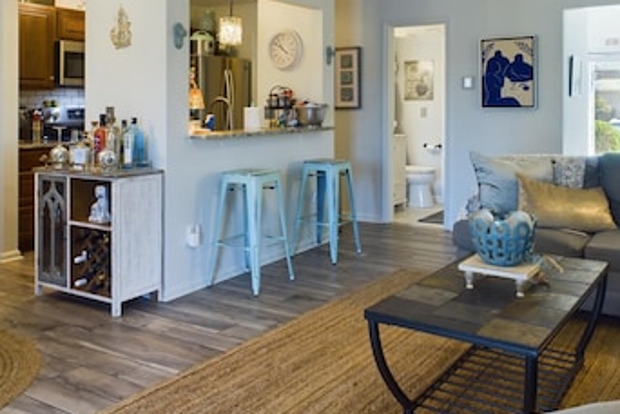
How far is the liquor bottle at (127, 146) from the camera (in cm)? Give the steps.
Opposite edges: (126, 119), (126, 168)
Actual size ≈ 29.5 cm
Size in the image = 168 − 119 = 49 px
Focal length ≈ 600 px
Distance from the camera = focal length × actual size ÷ size in the image = 600 × 29.5 ÷ 49 = 361.2 cm
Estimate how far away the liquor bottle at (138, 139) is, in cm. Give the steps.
Opposite edges: (137, 118), (139, 167)
Actual size ≈ 29.7 cm
Size in the image = √((139 − 137)² + (167 − 118)²) = 49 px
Distance from the camera = focal length × actual size ÷ size in the image = 600 × 29.7 ÷ 49 = 363.7 cm
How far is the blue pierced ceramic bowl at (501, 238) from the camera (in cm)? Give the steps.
Opposite edges: (469, 231), (535, 231)
Actual size ≈ 25.8 cm
Size in the image = 535 − 469 = 66 px
Distance from the camera = focal length × actual size ÷ size in the image = 600 × 25.8 ÷ 66 = 234.5 cm
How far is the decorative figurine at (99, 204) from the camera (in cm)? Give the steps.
Opposite edges: (99, 184), (99, 224)
Actual size ≈ 23.2 cm
Size in the image = 224 − 184 = 40 px
Distance from the camera = focal length × actual size ÷ size in the image = 600 × 23.2 ÷ 40 = 348.0 cm
